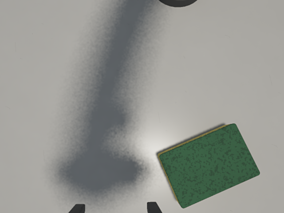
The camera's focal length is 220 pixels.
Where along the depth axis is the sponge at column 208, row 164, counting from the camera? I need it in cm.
Around 29.0 cm.
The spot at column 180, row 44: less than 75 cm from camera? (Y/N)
Y.
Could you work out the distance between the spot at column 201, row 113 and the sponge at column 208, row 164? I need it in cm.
Around 7.7 cm.
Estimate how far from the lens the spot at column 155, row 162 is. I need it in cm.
Around 32.0 cm.
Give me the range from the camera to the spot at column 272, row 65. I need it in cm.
Around 34.8 cm.
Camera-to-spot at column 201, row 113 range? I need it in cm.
Around 33.3 cm.
